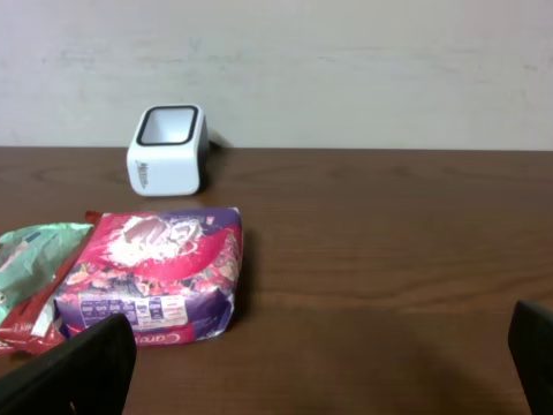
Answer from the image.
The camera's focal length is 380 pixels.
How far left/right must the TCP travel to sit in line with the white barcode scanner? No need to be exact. 7 in to the left.
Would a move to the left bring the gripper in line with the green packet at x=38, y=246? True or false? True.
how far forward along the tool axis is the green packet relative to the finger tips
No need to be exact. 8 in.
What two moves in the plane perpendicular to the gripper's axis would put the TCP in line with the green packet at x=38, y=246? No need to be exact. 10 in to the left, 4 in down.
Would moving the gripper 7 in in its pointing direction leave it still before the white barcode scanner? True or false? True.
